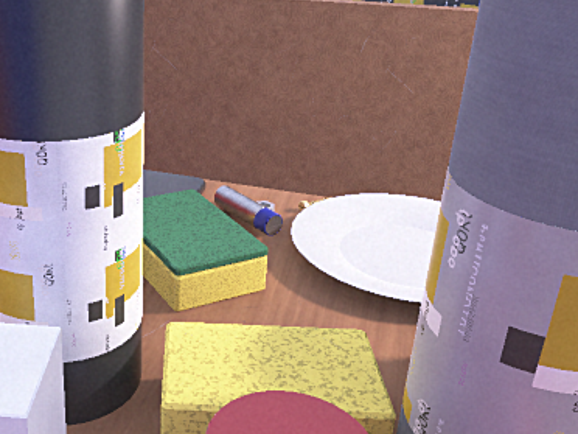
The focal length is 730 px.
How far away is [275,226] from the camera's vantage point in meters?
0.578

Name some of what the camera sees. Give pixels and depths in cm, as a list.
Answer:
- sponge [198, 251]: 47.7 cm

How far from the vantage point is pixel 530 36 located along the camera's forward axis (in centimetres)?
25.1

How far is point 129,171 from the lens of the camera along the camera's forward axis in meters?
0.333

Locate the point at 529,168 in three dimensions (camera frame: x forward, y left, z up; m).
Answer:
(0.263, -0.077, 0.016)

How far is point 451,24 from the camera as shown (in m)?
0.894

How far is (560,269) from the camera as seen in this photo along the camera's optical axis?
27.0 centimetres

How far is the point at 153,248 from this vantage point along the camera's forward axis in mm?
478

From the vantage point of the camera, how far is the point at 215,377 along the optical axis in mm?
355

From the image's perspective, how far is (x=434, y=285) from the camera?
1.028 feet
